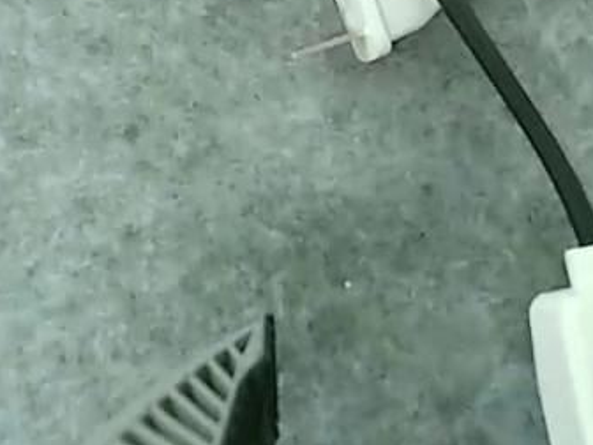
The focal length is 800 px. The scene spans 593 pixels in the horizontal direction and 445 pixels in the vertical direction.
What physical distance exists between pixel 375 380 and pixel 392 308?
0.014 m

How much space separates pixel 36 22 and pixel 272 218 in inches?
2.24

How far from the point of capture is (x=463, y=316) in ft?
0.504

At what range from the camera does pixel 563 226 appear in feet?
0.508

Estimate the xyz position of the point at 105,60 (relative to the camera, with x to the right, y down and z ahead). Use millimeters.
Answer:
(-36, -30, 151)

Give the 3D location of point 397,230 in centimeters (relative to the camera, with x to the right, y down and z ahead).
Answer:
(2.0, 0.2, 15.3)

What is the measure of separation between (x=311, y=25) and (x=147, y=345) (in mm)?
68

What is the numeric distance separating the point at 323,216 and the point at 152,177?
33mm

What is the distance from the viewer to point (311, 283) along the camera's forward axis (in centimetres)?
15.2

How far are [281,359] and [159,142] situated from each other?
0.153ft

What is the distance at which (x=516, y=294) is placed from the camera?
15.4 cm

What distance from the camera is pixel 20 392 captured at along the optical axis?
0.492 feet

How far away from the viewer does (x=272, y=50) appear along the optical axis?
0.152 m

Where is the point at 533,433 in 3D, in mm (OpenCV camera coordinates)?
(46, 41, 155)

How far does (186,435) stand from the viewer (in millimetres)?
97

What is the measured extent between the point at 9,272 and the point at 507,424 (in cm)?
9.8

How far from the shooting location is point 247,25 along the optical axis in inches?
6.00

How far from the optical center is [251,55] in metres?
0.152
